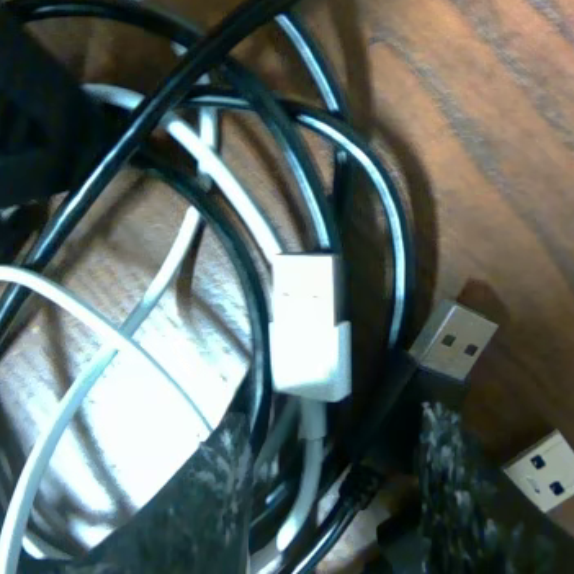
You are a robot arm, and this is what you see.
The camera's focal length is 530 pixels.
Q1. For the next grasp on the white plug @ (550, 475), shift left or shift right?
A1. Right.

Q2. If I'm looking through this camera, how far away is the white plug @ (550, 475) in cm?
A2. Approx. 10 cm.

